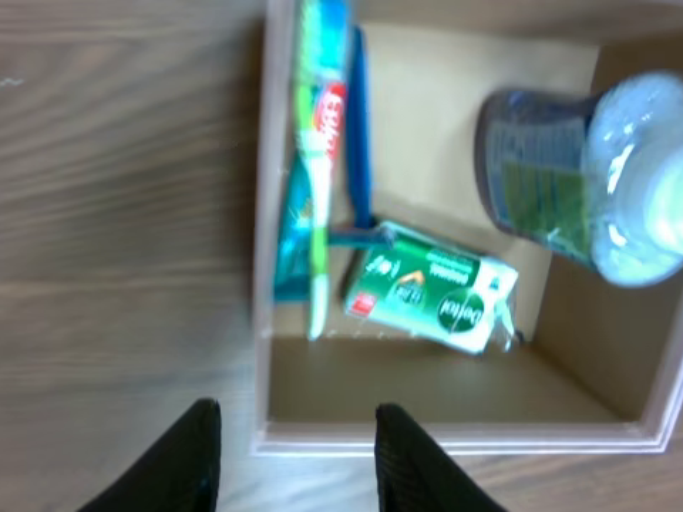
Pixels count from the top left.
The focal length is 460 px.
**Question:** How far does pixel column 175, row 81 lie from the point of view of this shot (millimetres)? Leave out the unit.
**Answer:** 234

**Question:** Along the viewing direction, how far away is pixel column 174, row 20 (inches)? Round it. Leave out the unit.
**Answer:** 9

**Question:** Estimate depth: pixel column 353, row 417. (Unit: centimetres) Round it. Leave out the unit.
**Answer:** 21

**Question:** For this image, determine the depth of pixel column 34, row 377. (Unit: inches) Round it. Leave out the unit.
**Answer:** 10

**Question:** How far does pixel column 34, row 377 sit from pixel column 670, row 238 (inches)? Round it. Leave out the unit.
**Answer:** 13

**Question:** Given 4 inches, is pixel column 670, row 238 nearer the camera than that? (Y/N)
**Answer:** N

